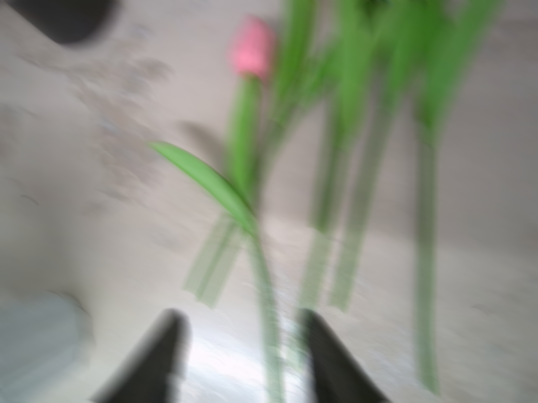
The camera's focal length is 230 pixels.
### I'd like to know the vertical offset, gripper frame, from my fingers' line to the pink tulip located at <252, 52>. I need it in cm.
up 10.4 cm

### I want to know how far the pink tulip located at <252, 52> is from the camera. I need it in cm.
18.3 cm

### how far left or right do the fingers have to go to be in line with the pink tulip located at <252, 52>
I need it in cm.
right 1.0 cm

